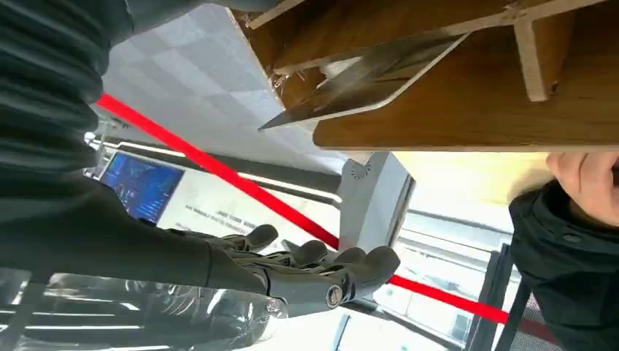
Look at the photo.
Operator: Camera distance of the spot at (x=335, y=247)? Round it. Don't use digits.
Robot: One hundred twenty-four centimetres.
